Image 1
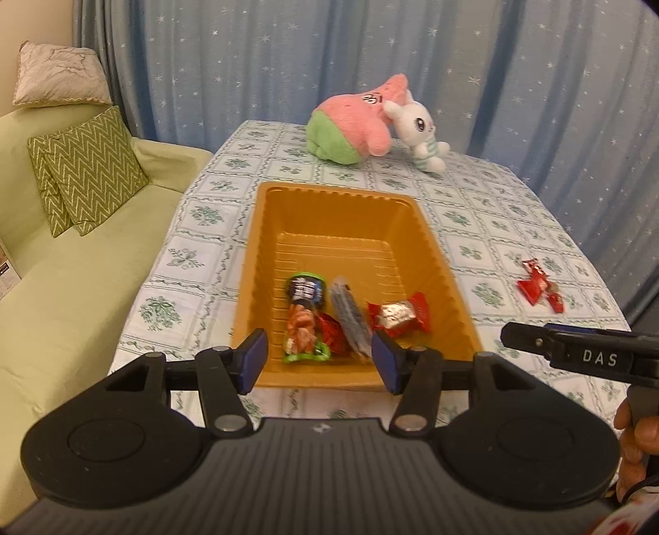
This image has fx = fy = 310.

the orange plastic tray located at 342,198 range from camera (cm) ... 39.9
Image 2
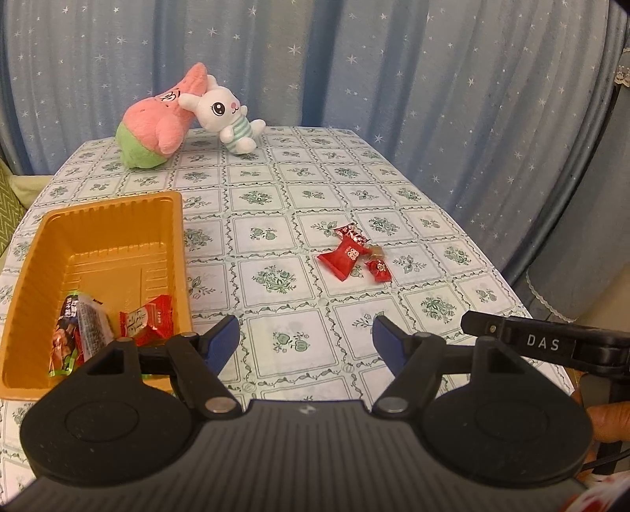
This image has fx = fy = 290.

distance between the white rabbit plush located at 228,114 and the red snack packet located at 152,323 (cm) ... 44.6
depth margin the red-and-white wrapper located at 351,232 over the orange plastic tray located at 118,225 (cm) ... 8.5
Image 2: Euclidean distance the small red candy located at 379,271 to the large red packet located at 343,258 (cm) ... 5.0
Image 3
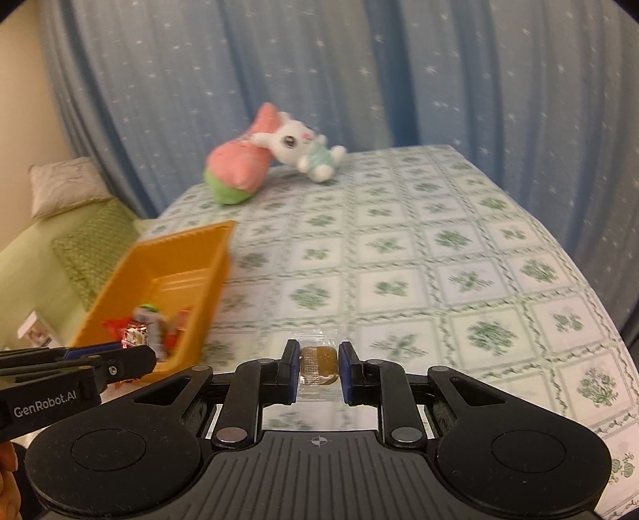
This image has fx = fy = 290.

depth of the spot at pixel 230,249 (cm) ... 50.0
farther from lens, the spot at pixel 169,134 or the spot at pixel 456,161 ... spot at pixel 169,134
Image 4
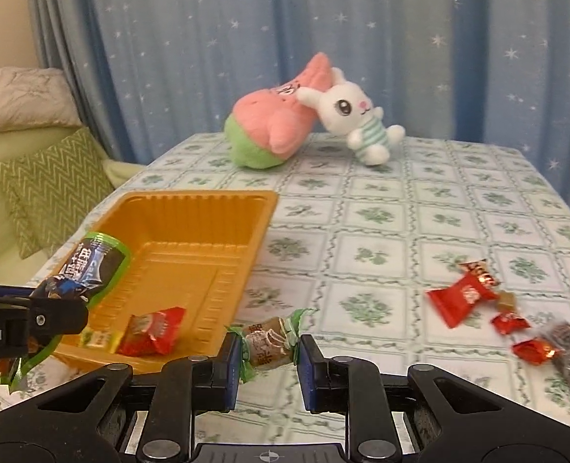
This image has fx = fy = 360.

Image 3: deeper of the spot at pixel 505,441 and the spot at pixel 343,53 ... spot at pixel 343,53
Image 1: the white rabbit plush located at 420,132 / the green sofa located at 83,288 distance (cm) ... 93.9
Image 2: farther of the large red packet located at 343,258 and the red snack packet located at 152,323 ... large red packet
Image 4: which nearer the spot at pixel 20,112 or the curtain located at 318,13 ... curtain located at 318,13
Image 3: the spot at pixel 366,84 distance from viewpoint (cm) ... 65.0
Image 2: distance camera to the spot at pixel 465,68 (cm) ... 68.8
